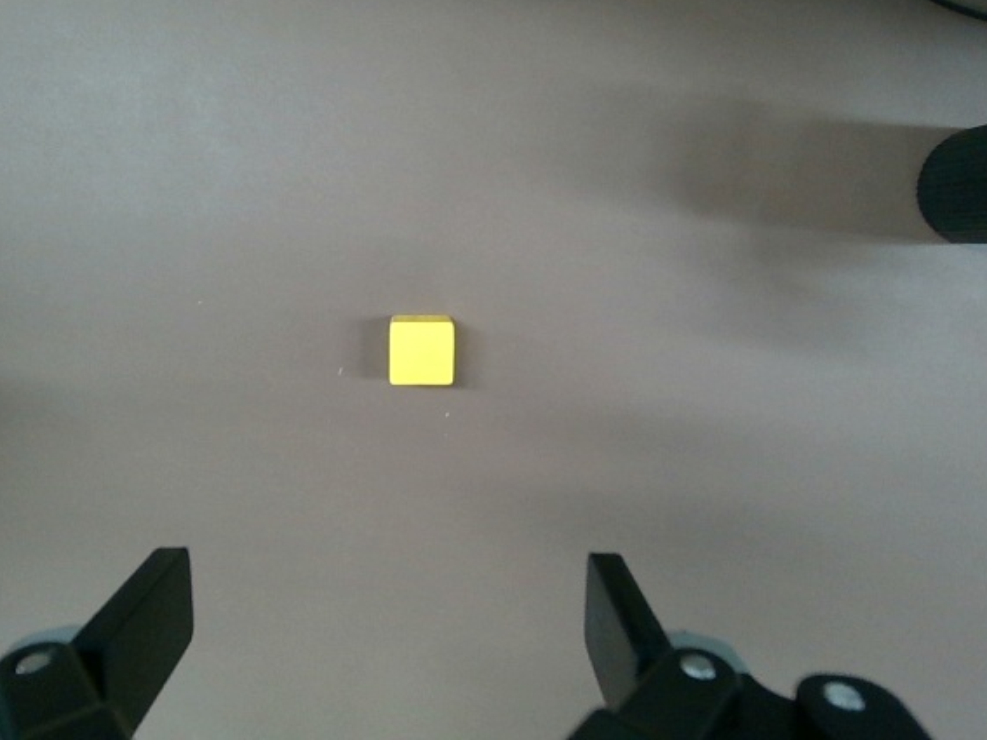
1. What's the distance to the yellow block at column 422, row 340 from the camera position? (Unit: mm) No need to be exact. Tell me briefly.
About 521 millimetres from the camera.
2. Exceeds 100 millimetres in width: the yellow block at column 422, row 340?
no
